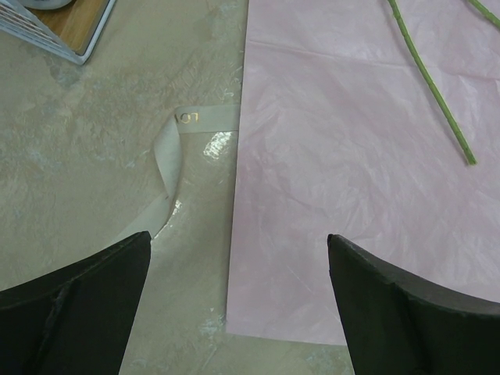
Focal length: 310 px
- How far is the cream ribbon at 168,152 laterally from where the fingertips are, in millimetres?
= left by 66
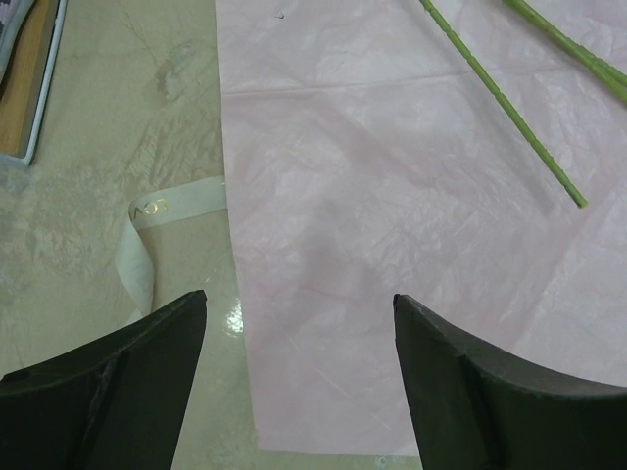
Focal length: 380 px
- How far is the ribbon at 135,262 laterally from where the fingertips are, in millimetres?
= left by 122
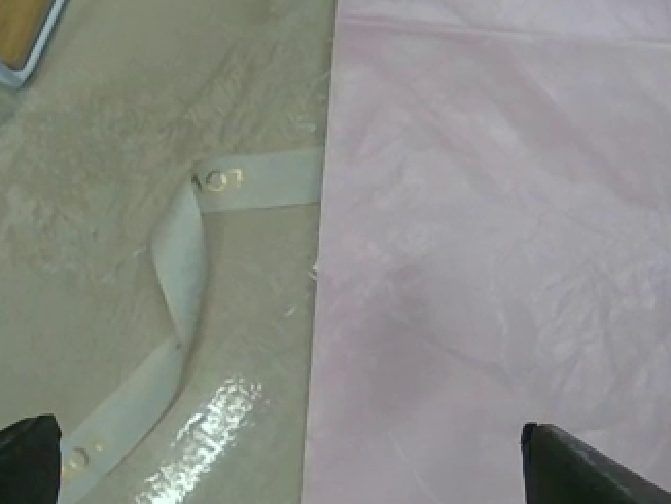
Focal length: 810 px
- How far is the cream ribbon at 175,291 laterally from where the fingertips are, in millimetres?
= left by 57
